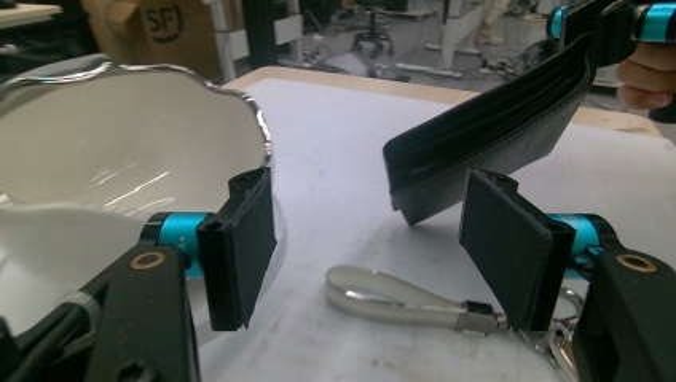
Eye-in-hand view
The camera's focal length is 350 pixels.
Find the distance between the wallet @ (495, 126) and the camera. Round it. 17 centimetres.
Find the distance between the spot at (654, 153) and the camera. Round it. 33 centimetres.
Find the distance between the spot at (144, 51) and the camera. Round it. 216 centimetres.
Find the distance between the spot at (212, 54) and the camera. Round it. 245 centimetres.
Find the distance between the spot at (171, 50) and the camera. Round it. 222 centimetres.
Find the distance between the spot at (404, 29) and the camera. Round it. 369 centimetres.
